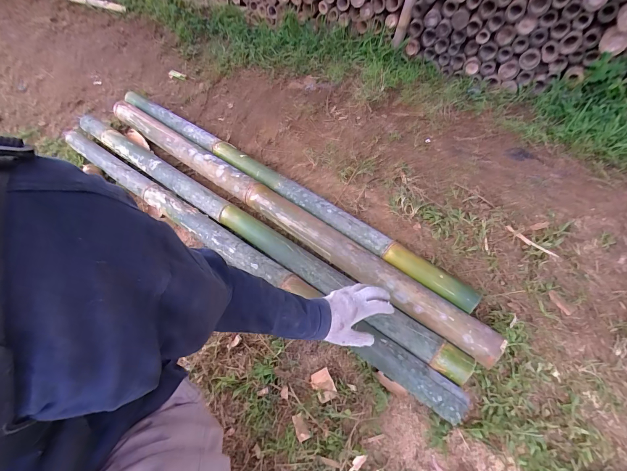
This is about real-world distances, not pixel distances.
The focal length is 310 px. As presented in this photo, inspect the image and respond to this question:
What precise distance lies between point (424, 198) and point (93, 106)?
1.55 metres

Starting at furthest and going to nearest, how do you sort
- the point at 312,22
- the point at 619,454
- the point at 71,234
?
the point at 312,22 > the point at 619,454 > the point at 71,234

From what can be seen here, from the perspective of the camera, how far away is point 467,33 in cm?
118.8

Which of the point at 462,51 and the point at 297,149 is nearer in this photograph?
the point at 297,149

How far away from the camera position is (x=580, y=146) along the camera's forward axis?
1023 millimetres

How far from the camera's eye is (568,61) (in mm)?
1118

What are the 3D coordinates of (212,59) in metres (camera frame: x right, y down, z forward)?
(-0.510, -0.893, 1.545)

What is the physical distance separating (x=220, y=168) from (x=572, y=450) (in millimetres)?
1060

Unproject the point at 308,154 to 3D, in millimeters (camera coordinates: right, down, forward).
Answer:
(-17, -289, 1084)

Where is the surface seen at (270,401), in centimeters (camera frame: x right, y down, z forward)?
(-9.0, 34.8, 64.1)

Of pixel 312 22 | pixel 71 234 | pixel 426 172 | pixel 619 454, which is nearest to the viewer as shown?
pixel 71 234

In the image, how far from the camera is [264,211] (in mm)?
883

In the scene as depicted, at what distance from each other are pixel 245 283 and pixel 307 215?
399 mm

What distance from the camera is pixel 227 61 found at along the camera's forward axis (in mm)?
1440

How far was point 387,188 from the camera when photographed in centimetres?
97.3

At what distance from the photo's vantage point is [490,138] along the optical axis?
1.07 meters

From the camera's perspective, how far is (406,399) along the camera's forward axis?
0.64 m

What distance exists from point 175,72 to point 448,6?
1.24 m

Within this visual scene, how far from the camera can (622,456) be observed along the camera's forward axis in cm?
55.5

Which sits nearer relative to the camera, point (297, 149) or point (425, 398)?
point (425, 398)

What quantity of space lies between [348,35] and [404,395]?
1.51m

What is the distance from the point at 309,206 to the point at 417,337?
438 mm

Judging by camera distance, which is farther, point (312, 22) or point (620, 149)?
point (312, 22)
